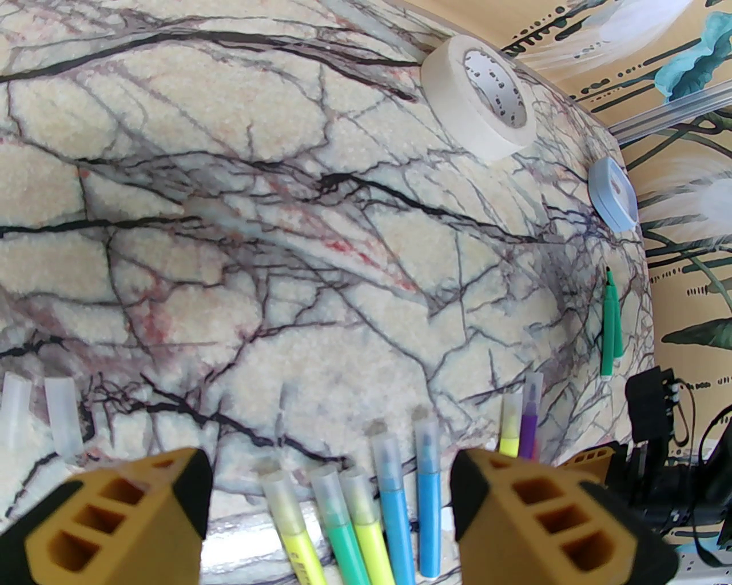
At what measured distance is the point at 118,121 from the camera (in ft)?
0.544

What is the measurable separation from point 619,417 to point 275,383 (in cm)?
50.0

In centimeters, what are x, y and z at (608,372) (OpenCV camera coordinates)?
(32.7, 10.8, 34.7)

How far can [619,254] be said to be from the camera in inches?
17.03

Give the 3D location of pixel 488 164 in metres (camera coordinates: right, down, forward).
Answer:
(0.133, -0.099, 0.296)

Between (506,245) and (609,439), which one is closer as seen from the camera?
(506,245)

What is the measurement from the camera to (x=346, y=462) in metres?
0.198

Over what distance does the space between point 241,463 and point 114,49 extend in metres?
0.246

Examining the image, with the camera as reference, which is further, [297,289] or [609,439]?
[609,439]

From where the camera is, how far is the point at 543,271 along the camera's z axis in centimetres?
31.2

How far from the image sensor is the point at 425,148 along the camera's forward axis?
261 millimetres

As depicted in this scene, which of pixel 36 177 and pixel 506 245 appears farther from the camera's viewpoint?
pixel 506 245

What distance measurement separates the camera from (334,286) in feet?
0.690

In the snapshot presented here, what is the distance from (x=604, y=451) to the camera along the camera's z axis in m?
0.239

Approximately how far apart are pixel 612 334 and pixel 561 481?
1.347 ft

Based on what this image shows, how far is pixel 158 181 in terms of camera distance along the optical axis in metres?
0.174

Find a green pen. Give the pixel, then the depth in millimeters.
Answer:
(610, 325), 359 millimeters

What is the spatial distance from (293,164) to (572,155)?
0.394 meters
